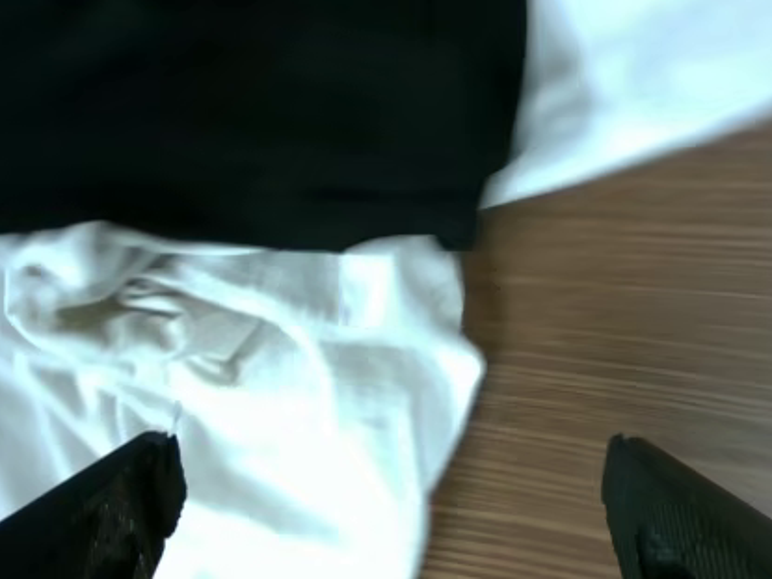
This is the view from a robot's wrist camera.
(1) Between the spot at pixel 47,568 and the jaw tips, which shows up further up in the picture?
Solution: the jaw tips
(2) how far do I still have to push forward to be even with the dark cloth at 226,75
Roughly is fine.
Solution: 5 inches
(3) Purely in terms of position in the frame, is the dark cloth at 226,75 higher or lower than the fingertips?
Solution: higher
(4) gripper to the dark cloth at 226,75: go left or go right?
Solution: left
